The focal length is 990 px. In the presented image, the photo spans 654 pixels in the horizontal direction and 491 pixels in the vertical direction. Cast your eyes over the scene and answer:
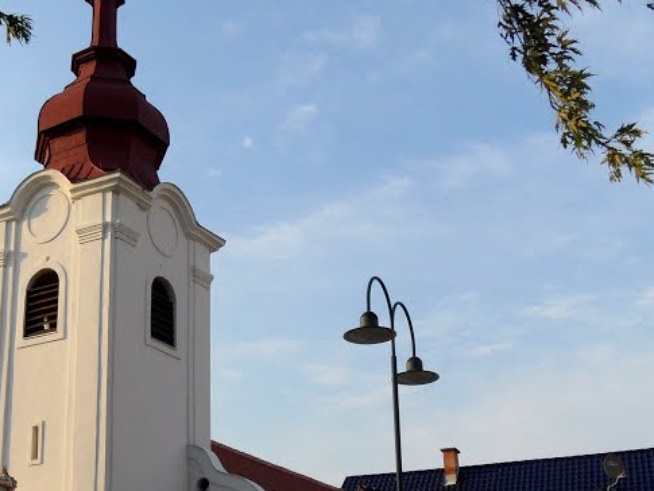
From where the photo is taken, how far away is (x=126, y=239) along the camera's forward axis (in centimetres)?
1924

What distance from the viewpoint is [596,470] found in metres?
34.2

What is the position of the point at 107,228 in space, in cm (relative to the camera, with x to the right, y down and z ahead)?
(-425, -34, 1901)

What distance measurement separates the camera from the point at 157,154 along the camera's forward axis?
850 inches

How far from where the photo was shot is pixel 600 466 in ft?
113

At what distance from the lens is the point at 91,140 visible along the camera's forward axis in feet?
67.8

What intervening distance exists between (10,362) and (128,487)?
3781 millimetres

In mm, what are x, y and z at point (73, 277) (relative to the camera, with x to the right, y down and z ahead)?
(-4967, 606, 19113)

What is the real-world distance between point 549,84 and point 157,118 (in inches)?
630

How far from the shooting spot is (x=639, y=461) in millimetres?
34097

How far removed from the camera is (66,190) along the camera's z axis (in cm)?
1972

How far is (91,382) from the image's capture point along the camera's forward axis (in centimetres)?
1796

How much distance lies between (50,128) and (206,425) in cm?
716

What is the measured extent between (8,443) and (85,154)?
20.2ft

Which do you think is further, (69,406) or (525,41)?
(69,406)

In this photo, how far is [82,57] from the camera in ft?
71.1

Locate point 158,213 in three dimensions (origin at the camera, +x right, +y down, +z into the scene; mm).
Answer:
(-3532, -665, 20703)

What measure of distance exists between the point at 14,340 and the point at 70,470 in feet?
10.9

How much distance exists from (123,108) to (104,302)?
14.9 feet

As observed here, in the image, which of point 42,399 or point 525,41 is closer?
point 525,41
